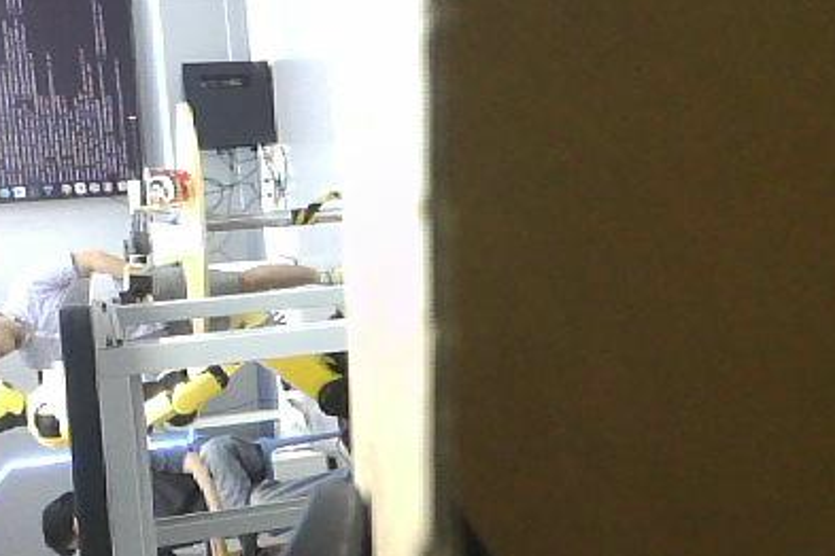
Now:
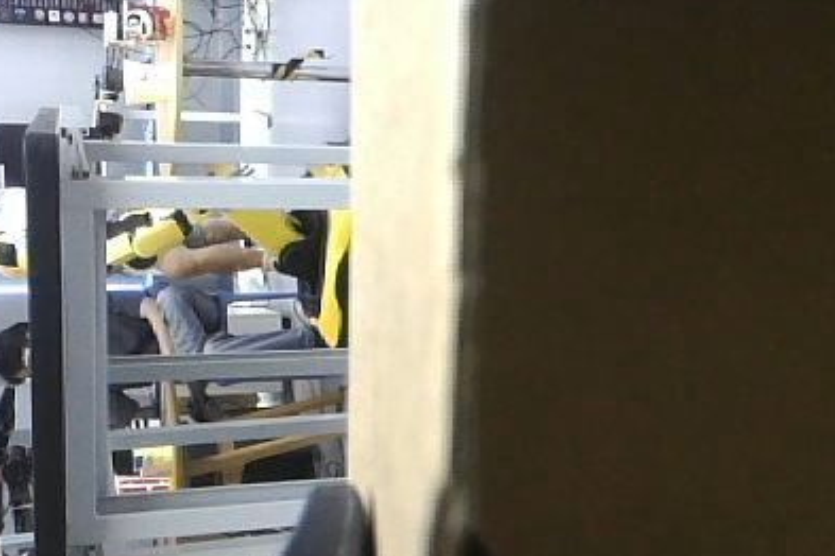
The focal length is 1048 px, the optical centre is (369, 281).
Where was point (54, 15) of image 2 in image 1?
[80, 188]
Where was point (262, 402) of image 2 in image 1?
hidden
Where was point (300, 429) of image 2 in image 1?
out of view
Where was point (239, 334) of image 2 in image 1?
[285, 480]
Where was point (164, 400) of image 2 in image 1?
out of view
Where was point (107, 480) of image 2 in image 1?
out of view
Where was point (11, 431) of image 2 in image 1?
out of view
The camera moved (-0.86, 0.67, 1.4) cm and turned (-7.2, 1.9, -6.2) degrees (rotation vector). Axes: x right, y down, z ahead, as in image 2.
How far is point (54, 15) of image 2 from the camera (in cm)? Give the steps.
Match in image 1: (80, 188)
Lens distortion: small
Corrected for the turn = (80, 188) rotated by (7.2, -1.9, 6.2) degrees = (55, 18)
Shift in y = 18 − 15 = 3 px, too small to triangulate
Depth ≈ 545.4 cm
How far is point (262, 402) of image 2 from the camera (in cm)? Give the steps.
Match in image 1: hidden, so can't triangulate
Depth ≈ 382.9 cm
